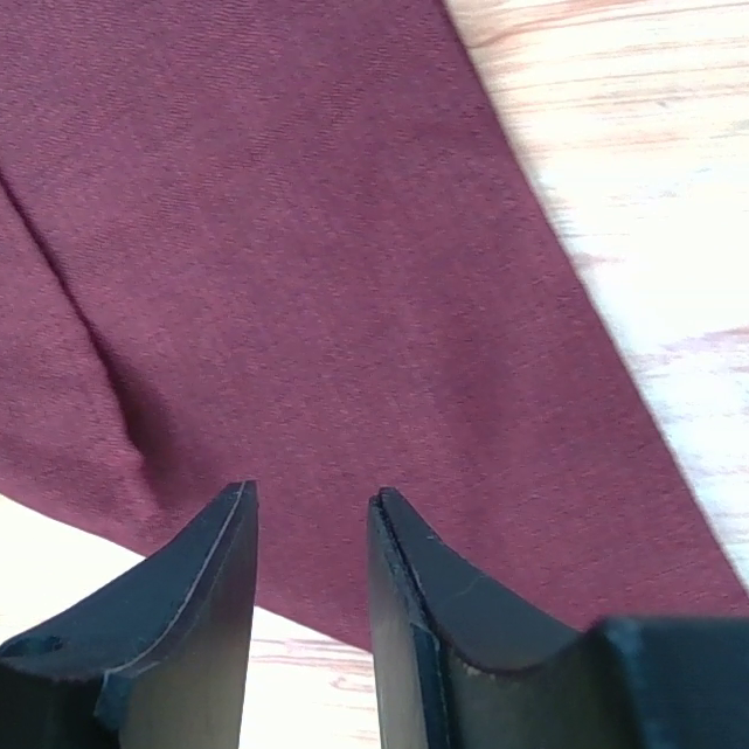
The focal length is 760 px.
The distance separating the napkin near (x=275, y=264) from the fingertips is one hundred three millimetres.
